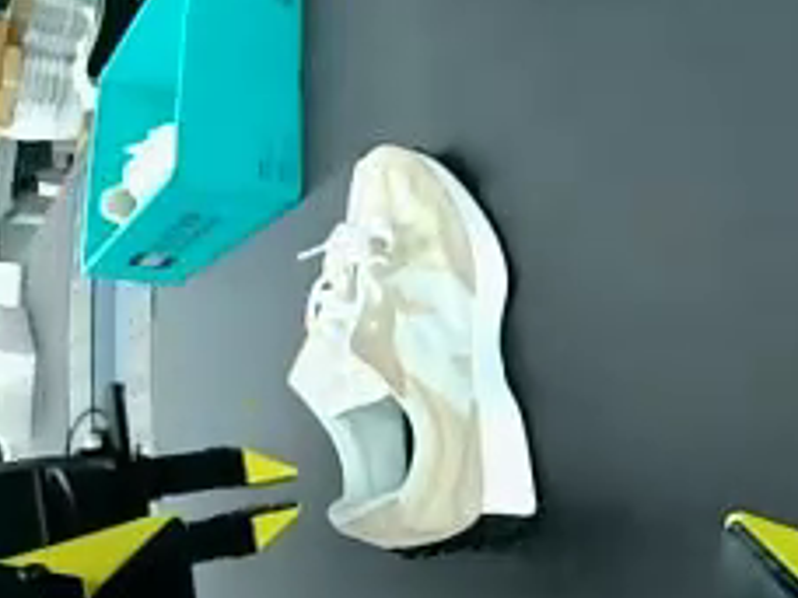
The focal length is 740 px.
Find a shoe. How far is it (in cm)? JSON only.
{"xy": [397, 375], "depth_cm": 42.5}
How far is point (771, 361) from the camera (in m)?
0.344
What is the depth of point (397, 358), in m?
0.429
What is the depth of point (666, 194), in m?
0.405
